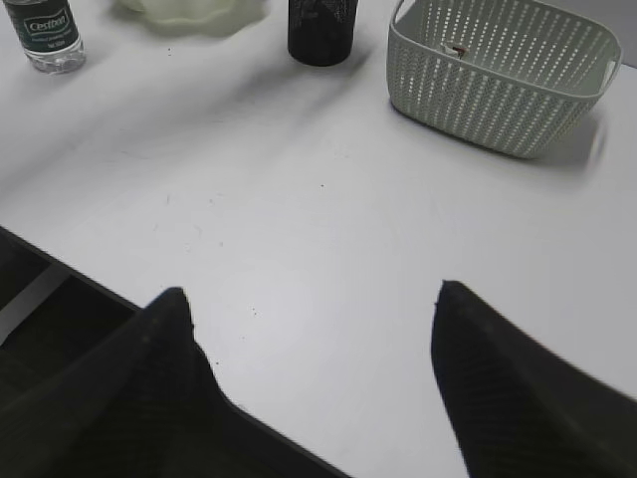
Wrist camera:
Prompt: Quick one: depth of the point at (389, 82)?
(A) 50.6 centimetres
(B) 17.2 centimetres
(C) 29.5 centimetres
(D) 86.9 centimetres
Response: (A)

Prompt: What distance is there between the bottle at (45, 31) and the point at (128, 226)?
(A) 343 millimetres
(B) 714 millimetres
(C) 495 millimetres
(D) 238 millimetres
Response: (D)

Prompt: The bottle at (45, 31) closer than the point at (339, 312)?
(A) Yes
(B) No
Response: (B)

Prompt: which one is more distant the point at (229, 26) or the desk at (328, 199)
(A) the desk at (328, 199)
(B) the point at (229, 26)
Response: (B)

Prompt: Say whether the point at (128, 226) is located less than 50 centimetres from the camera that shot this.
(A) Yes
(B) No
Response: (A)

